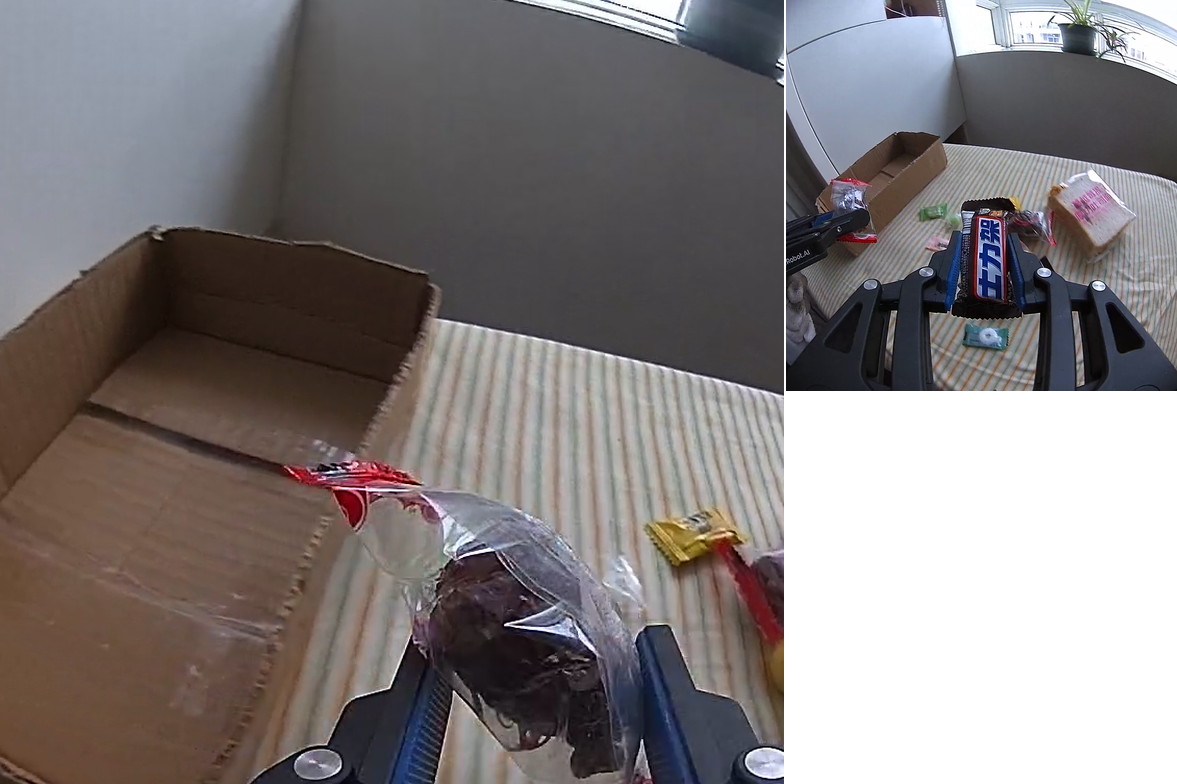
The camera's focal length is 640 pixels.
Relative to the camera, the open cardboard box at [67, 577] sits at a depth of 21.7 cm.
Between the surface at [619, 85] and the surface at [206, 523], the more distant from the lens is the surface at [619, 85].
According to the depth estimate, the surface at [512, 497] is 27.7 cm from the camera.
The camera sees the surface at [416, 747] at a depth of 7.8 cm.
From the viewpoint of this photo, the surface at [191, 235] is 32.1 cm away.
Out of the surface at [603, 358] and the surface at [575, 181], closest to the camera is the surface at [603, 358].
